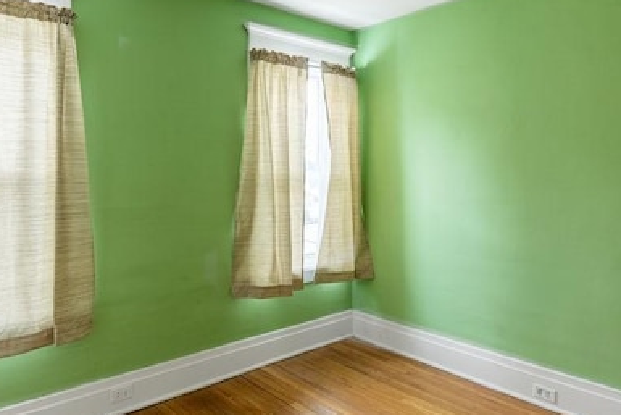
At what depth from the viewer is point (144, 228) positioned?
2.55 metres

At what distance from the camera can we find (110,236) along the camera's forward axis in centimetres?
242

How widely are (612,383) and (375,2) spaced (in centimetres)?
272

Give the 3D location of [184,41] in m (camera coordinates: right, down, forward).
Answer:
(-0.80, -1.06, 2.64)

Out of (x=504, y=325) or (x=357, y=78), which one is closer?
(x=504, y=325)

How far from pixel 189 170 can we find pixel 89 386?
4.37 feet

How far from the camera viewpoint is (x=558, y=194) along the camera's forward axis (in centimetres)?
265

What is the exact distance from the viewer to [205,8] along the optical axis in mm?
2720

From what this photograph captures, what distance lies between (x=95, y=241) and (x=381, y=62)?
2503 mm

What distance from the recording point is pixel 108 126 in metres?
2.36

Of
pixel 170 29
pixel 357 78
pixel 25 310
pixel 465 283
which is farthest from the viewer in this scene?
pixel 357 78

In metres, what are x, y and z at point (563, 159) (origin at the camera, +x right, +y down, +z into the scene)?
(1.47, -0.29, 2.61)

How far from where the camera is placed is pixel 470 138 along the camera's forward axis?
3.01 meters

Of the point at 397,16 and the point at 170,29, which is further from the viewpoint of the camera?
the point at 397,16

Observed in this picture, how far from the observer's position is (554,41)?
2.58 m

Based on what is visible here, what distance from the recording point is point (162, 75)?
2.55 m

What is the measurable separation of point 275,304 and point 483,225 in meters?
1.56

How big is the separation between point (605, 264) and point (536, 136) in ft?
2.64

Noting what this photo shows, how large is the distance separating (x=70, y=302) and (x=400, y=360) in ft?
7.56

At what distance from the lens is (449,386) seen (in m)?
2.97

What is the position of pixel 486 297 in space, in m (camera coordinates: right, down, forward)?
(1.15, 0.58, 3.00)

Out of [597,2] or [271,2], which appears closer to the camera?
[597,2]

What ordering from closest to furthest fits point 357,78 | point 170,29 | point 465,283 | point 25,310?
point 25,310 → point 170,29 → point 465,283 → point 357,78
